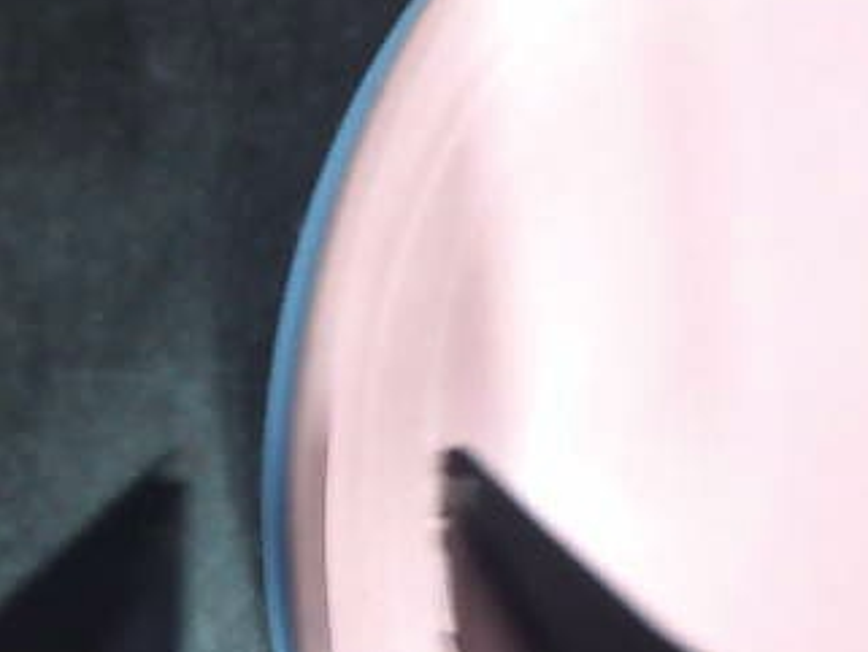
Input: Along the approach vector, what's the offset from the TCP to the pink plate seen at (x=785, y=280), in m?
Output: 0.073
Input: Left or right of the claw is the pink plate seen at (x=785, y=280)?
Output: right
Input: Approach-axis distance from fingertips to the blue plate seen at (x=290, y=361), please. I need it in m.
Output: 0.018
